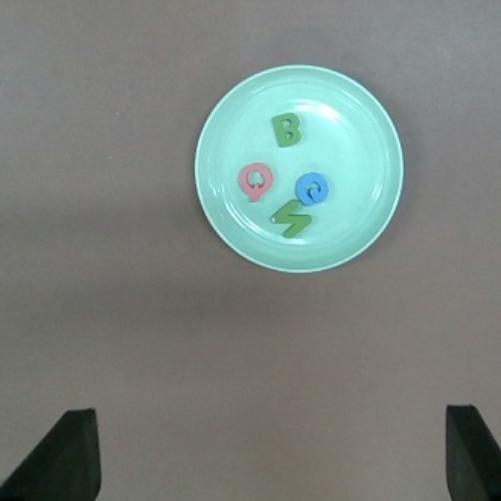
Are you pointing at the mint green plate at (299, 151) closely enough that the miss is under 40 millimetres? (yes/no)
no
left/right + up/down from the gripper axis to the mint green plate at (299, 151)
right by 0.3 centimetres / up by 6.2 centimetres
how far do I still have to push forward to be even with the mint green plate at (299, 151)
42.7 centimetres
